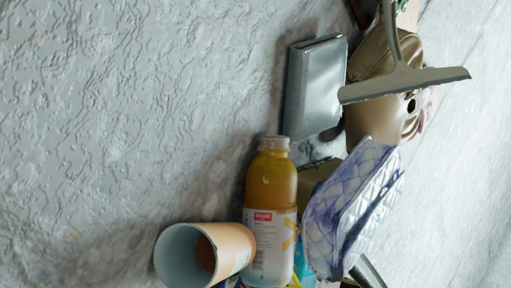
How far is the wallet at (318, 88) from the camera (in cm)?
95.1
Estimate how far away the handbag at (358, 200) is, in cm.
103.1
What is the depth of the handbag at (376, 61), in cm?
109.7
